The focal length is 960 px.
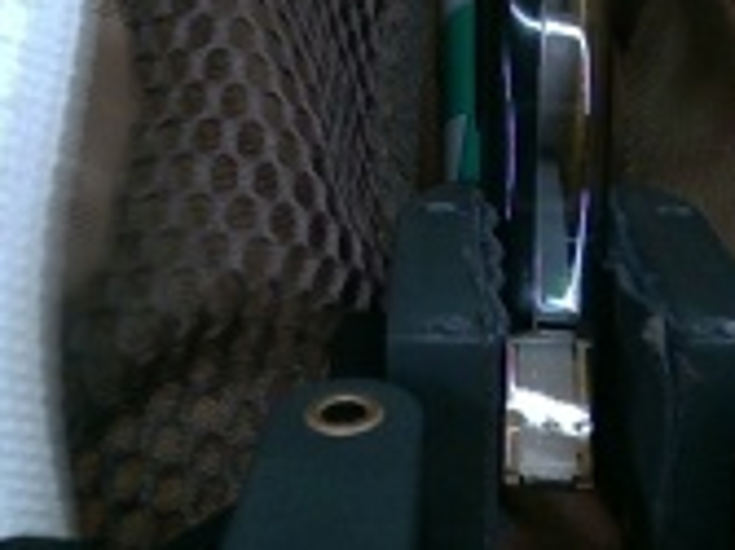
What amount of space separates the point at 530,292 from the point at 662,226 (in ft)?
0.048

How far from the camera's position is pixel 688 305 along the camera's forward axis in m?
0.077

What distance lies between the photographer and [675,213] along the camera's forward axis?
93mm

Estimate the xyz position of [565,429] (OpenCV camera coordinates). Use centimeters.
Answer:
(1.9, 1.5, 9.1)

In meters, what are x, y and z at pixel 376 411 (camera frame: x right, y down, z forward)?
(0.001, 0.010, 0.071)

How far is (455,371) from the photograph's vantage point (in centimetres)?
7.6

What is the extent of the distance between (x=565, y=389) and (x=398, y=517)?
0.036 m

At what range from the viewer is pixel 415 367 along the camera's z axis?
0.250 ft

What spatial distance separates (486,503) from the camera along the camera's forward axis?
0.258 ft

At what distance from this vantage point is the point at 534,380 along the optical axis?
92 mm

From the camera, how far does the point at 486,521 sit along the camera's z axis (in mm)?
79

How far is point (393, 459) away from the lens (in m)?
0.066

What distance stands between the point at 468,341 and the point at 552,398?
0.066ft
